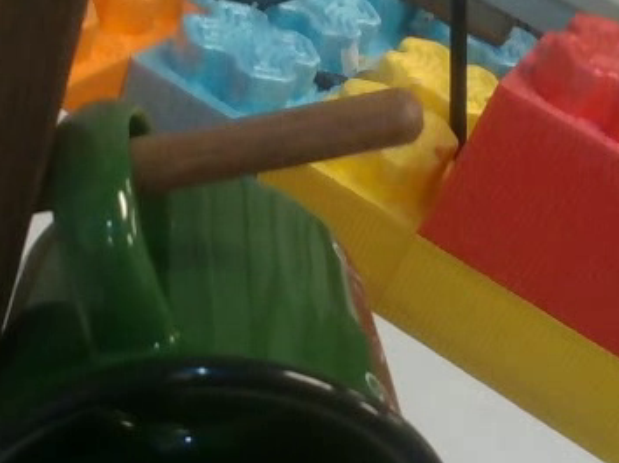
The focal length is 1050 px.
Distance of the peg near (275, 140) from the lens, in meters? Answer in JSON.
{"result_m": 0.16}
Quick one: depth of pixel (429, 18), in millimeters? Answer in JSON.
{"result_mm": 1241}
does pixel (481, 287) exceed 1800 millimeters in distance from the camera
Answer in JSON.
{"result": false}
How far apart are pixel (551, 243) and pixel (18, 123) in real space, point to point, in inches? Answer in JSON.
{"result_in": 29}
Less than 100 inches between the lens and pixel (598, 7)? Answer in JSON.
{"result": true}
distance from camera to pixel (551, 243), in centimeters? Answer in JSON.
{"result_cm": 86}
